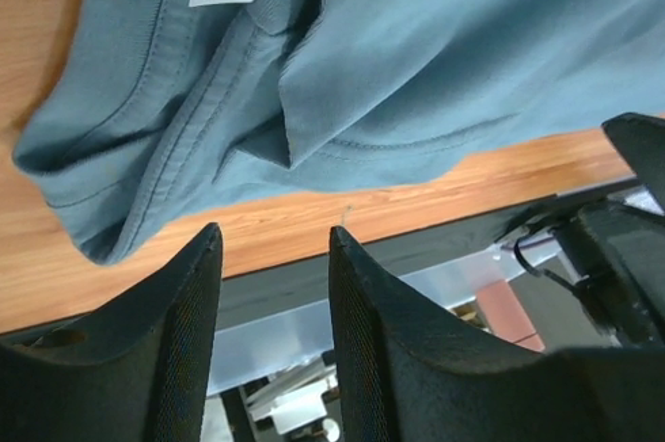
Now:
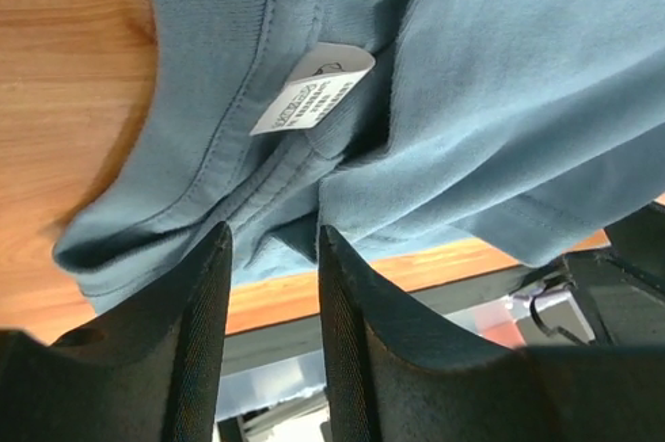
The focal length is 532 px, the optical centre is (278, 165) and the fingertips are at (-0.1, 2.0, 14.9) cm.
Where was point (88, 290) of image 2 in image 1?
[54, 201]
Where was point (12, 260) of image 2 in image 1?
out of view
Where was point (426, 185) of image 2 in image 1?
[379, 77]
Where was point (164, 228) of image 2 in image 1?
[122, 131]
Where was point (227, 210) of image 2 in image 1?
[185, 113]
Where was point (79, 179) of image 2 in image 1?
[27, 69]
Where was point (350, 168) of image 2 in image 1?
[302, 59]
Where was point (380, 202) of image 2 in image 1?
[341, 103]
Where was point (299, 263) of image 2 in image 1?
[268, 179]
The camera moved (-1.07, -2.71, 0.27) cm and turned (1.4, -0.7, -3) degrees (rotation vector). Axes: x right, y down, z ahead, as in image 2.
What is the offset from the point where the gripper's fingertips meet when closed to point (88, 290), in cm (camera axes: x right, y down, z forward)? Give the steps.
Match in image 1: (54, 201)
Lens distortion: small
Corrected for the turn = (54, 201) rotated by (-1.4, 0.7, 3) degrees = (59, 202)
Disparity in y = 202 - 290 = -88 px
Pixels from centre = 202 - 165 = 37 px
Depth = (focal length * move down - pixels from centre * move ahead) / disparity = (532 * (-2.71) - 37 * 0.27) / (-88) = (-1441.72 - 9.99) / (-88) = -1451.71 / (-88) = 16.5 cm
Right of the camera = (x - centre x) * depth / focal length = (88 - 278) * 16.5 / 532 = -5.9 cm
Down from the camera = (y - centre y) * depth / focal length = (290 - 165) * 16.5 / 532 = 3.9 cm
Offset = (right, down, depth) - fingertips = (-5.9, 3.9, 16.5) - (-0.1, 2.0, 14.9) = (-5.8, 1.9, 1.6) cm
Is that point where the fingertips would close? no
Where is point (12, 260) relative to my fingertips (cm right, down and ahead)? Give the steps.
Match in image 1: out of view, so can't triangulate
Estimated depth ~ 15.6 cm
Right of the camera = (x - centre x) * depth / focal length = (12 - 278) * 15.6 / 532 = -7.8 cm
Down from the camera = (y - centre y) * depth / focal length = (260 - 165) * 15.6 / 532 = 2.8 cm
Offset = (right, down, depth) - fingertips = (-7.8, 2.8, 15.6) - (-0.1, 2.0, 14.9) = (-7.7, 0.8, 0.7) cm
Is that point where the fingertips would close? no
